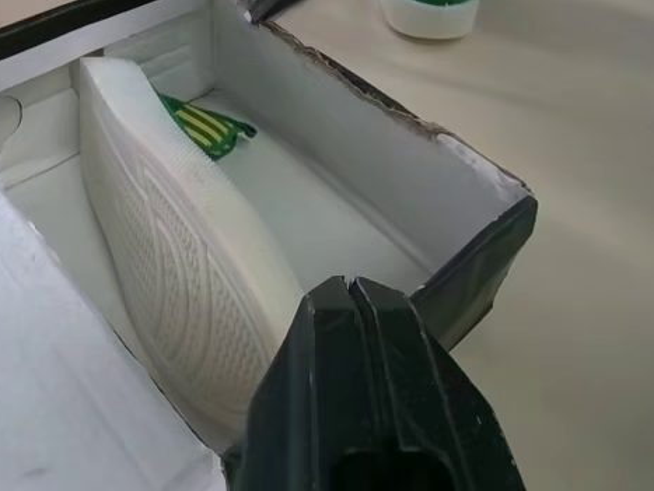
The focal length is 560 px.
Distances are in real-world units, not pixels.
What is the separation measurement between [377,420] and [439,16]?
27.7 cm

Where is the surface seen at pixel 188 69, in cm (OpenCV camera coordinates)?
(-5.8, -7.4, 23.1)

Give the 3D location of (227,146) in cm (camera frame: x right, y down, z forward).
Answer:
(-4.0, -4.0, 22.2)

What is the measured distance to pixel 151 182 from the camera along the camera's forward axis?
0.162m

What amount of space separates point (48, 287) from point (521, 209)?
0.114 metres

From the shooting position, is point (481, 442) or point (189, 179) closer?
point (481, 442)

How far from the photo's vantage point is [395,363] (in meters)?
0.067

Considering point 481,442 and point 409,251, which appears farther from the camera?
point 409,251

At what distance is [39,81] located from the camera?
0.192m

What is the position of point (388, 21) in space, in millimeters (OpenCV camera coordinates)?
(34, -125, 313)

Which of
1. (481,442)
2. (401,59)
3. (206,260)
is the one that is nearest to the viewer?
(481,442)

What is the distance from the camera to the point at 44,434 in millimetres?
100

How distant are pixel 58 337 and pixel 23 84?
0.119 m

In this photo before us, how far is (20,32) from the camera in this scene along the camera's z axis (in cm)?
17.5

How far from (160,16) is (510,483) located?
0.204 m

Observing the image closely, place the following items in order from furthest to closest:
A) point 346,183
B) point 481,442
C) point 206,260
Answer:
point 346,183 > point 206,260 > point 481,442

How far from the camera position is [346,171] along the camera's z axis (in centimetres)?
20.3

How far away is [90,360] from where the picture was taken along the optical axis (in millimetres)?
109

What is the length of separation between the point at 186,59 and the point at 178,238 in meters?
0.108

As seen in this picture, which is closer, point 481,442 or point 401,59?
point 481,442

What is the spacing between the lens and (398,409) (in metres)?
0.061

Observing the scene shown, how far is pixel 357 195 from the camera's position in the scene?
20.2cm

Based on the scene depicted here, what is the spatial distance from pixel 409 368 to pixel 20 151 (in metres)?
0.192
